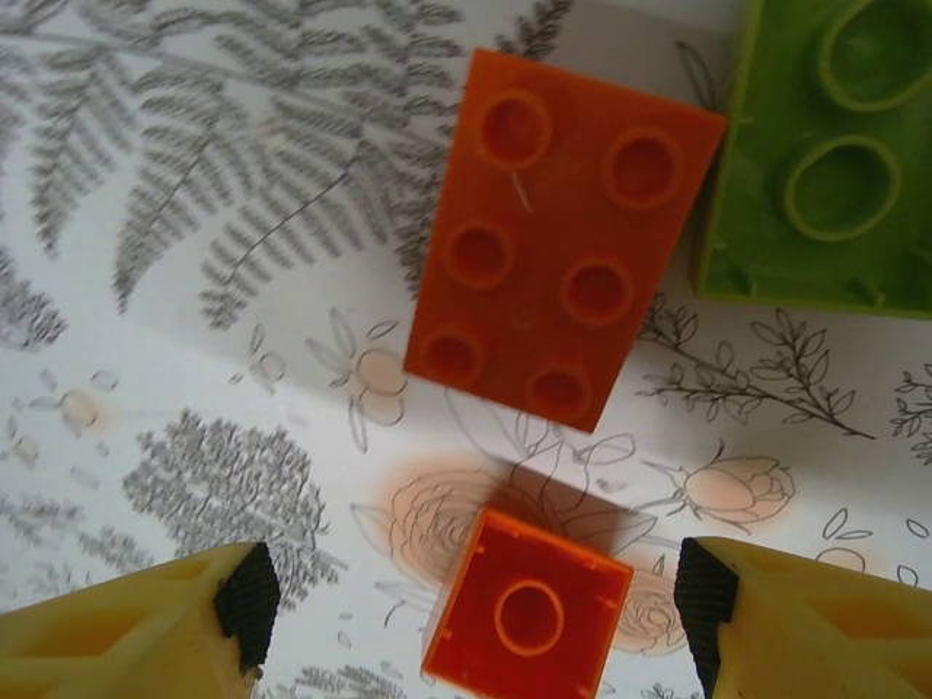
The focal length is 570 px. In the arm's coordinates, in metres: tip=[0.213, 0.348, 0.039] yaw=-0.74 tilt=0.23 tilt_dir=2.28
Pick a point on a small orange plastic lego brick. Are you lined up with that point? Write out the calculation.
Small orange plastic lego brick: pixel (529, 619)
Spot straight below the gripper: (505, 470)
Gap right in the picture ≈ 0.008 m
Gap up in the picture ≈ -0.020 m
Picture right, in the arm's axes = (cos(yaw), sin(yaw)) = (cos(-0.74), sin(-0.74)) = (0.738, -0.674)
Picture up, in the arm's axes = (-sin(yaw), cos(yaw)) = (0.674, 0.738)
Move = gap right × picture right + gap up × picture up = 0.008 × (0.738, -0.674) + (-0.020) × (0.674, 0.738) = (-0.008, -0.020) m
Target = tip + move = (0.213, 0.348) + (-0.008, -0.020) = (0.205, 0.328) m
Length of the move = √((-0.008)² + (-0.020)²) = 0.022 m
Lined up (within 0.02 m)? 0.022 ≥ 0.02, so no
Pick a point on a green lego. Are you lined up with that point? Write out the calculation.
Green lego: pixel (820, 203)
Spot straight below the gripper: (505, 470)
Gap right in the picture ≈ 0.044 m
Gap up in the picture ≈ 0.057 m
Picture right, in the arm's axes = (cos(yaw), sin(yaw)) = (cos(-0.74), sin(-0.74)) = (0.738, -0.674)
Picture up, in the arm's axes = (-sin(yaw), cos(yaw)) = (0.674, 0.738)
Move = gap right × picture right + gap up × picture up = 0.044 × (0.738, -0.674) + 0.057 × (0.674, 0.738) = (0.071, 0.012) m
Target = tip + move = (0.213, 0.348) + (0.071, 0.012) = (0.284, 0.360) m
Length of the move = √(0.071² + 0.012²) = 0.072 m
Lined up (within 0.02 m)? 0.072 ≥ 0.02, so no
